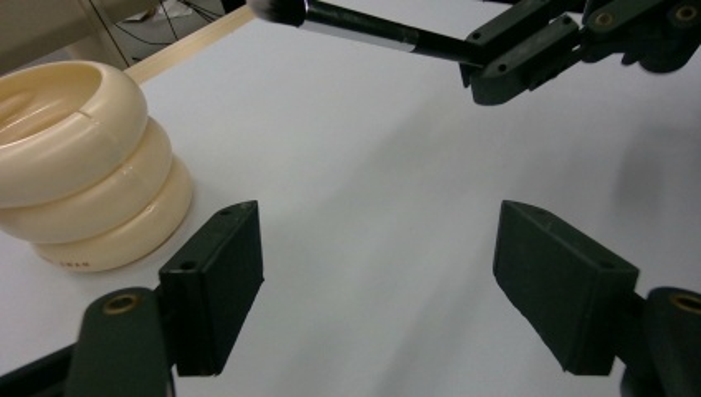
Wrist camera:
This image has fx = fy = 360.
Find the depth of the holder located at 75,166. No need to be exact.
Its depth is about 7in.
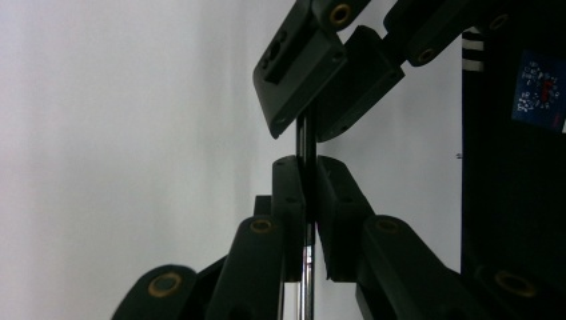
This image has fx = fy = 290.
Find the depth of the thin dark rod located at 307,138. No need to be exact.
Its depth is about 4in.
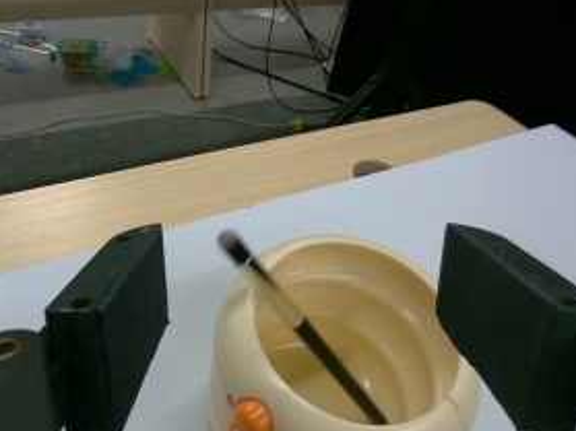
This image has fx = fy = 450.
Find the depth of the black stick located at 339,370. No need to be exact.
Its depth is about 7in.
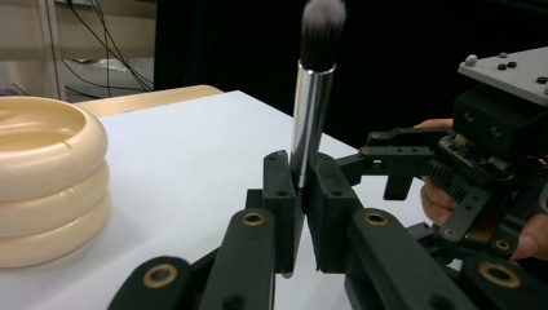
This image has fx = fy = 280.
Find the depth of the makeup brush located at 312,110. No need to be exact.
Its depth is about 3in.
